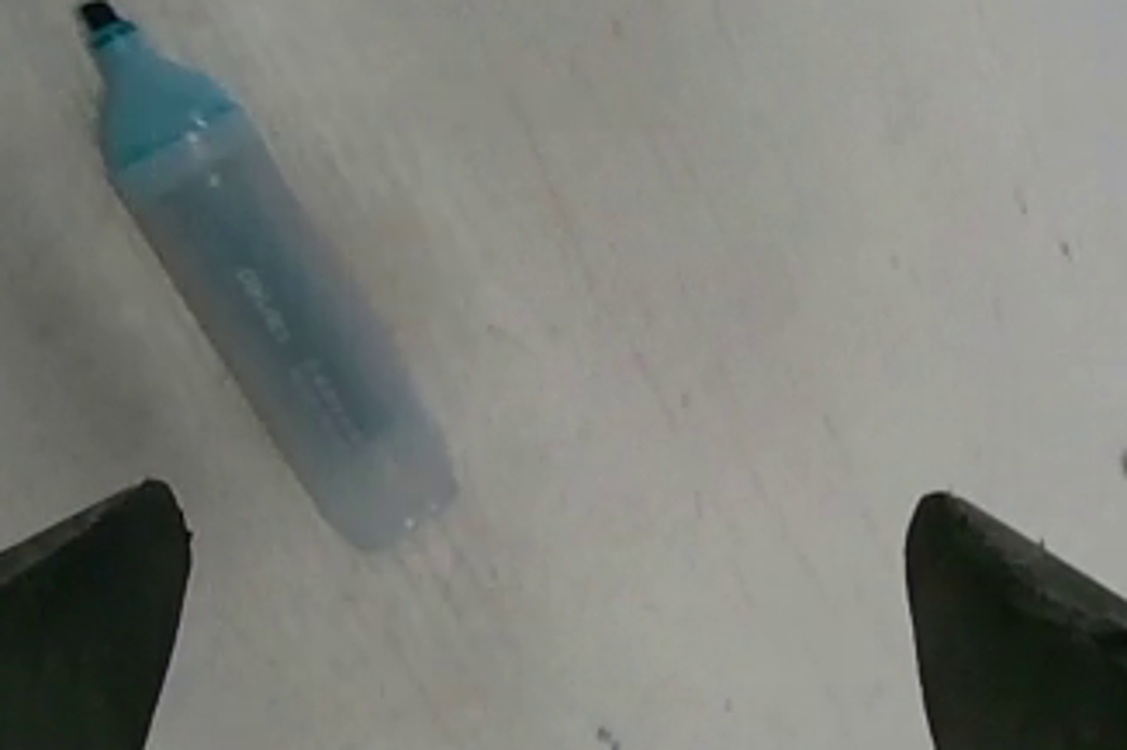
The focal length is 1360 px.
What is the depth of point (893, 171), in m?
0.28
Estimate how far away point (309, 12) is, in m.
0.23
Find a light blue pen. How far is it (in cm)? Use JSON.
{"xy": [271, 298], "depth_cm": 22.4}
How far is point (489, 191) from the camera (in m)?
0.25
